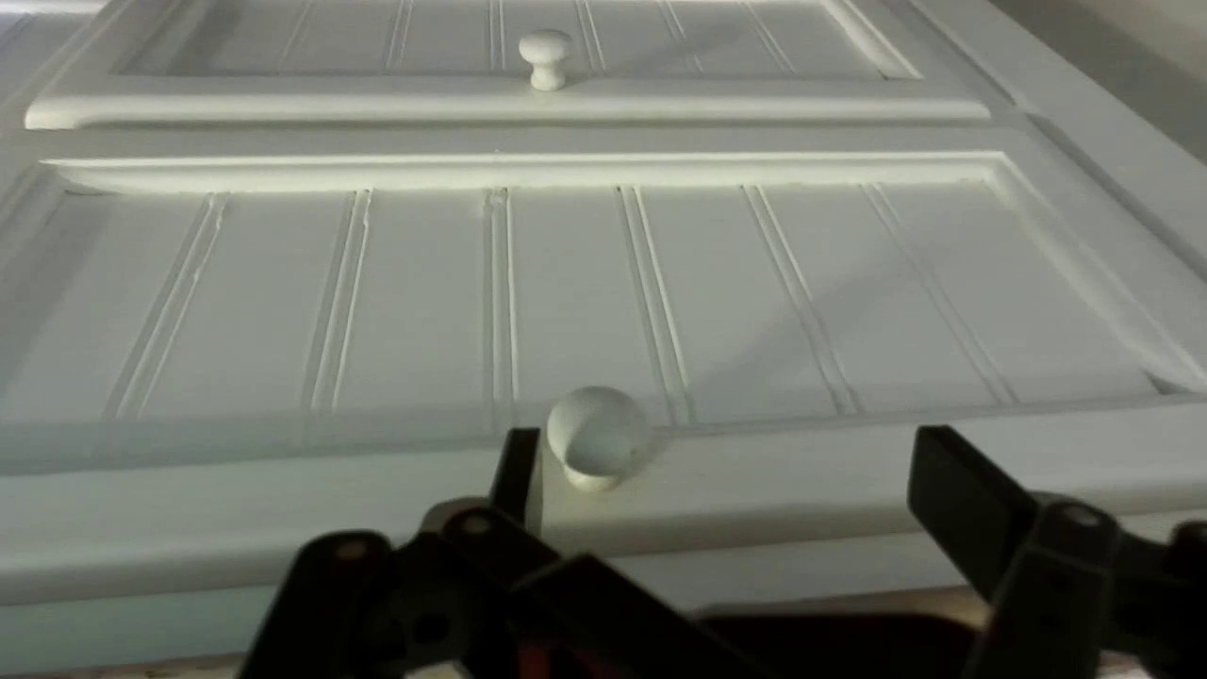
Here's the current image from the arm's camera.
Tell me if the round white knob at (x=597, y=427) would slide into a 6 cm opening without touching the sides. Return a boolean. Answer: True
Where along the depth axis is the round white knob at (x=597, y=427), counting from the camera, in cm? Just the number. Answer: 18.0
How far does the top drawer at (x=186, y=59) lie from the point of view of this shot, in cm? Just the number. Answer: 35.9
